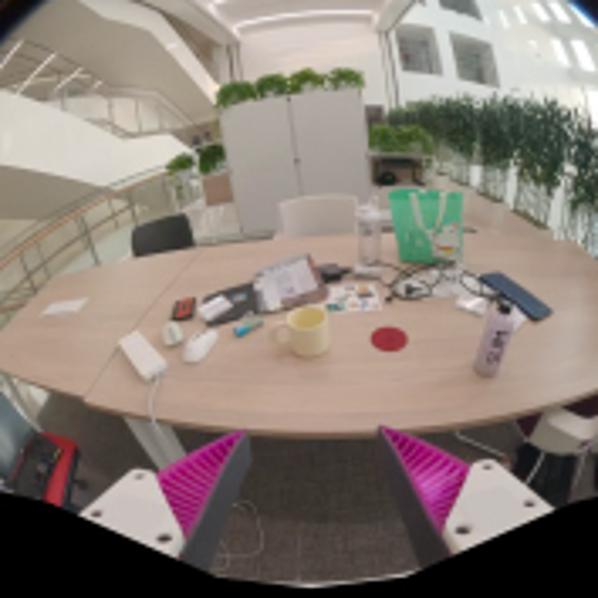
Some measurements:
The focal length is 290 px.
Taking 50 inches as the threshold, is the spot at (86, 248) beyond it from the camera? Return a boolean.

True

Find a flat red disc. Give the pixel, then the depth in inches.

(390, 339), 27 inches

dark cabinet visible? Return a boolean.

False

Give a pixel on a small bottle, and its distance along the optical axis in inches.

(494, 342), 19 inches

